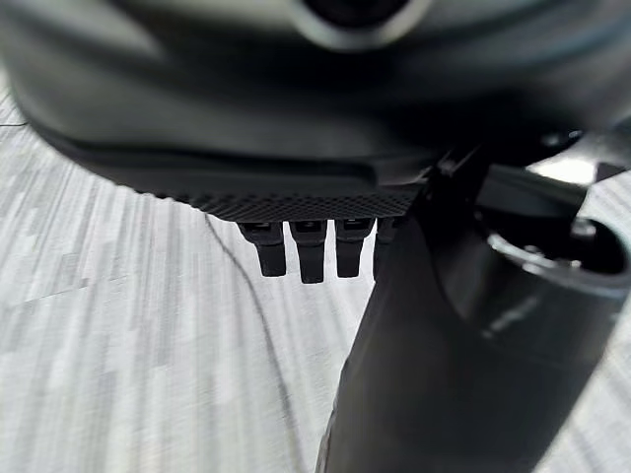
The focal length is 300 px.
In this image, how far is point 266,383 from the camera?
22.49 inches

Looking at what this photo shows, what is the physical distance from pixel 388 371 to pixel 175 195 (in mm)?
68

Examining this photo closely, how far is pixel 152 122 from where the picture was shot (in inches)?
2.17

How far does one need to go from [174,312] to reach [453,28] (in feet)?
2.456

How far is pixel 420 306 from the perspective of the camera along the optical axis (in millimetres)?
56

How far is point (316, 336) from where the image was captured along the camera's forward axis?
2.028ft

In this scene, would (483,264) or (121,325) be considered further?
(121,325)

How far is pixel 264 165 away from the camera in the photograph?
0.065 metres

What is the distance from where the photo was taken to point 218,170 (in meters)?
0.068

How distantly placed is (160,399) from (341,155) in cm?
66.3

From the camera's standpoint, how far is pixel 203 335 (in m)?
0.634

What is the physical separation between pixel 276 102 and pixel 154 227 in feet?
2.977

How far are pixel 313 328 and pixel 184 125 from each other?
604 millimetres

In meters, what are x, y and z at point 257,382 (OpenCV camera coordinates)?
(-0.138, 0.258, 0.572)

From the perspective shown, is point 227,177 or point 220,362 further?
point 220,362

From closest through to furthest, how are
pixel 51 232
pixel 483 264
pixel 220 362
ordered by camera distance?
1. pixel 483 264
2. pixel 220 362
3. pixel 51 232

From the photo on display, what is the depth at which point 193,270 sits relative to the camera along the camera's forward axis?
735 millimetres

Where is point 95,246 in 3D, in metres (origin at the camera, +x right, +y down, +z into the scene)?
(-0.630, -0.003, 0.803)

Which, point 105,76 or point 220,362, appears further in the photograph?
point 220,362

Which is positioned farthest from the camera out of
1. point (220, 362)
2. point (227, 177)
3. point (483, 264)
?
point (220, 362)

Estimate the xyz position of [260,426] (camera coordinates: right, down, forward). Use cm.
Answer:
(-12.2, 31.4, 52.8)

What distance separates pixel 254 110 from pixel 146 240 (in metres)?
0.884

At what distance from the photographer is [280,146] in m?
0.061
